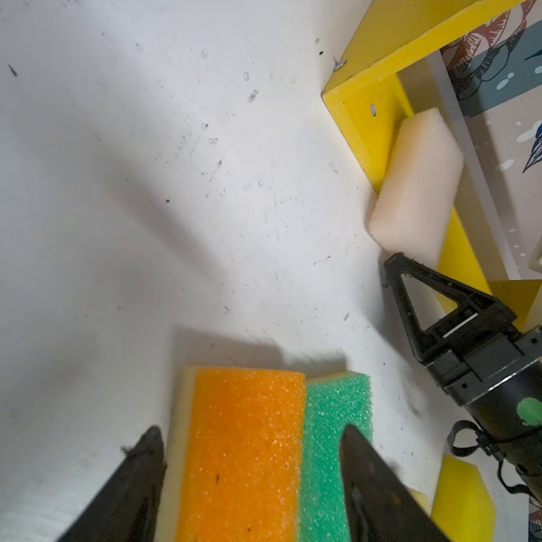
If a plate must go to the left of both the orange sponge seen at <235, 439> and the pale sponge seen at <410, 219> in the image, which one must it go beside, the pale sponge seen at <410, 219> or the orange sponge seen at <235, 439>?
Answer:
the orange sponge
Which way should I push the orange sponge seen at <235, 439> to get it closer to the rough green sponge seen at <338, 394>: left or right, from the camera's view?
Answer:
right
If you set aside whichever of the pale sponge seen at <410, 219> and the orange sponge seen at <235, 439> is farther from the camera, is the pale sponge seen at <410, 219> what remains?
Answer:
no
